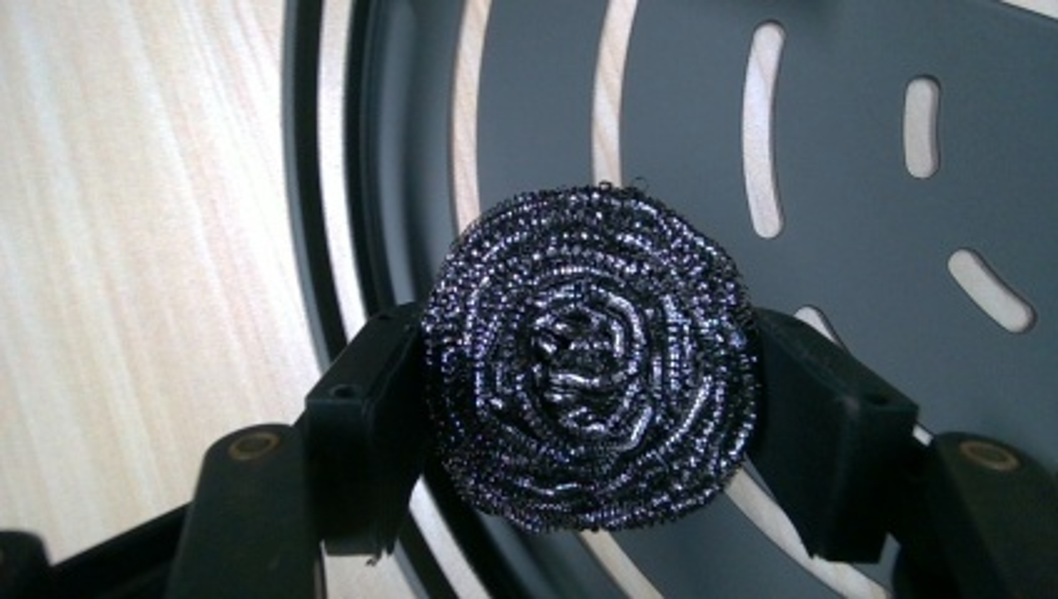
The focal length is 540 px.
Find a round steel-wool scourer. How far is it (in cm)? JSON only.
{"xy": [590, 333], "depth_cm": 8.0}
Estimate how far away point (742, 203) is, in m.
0.149
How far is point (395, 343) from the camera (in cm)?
8.0
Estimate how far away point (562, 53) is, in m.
0.153
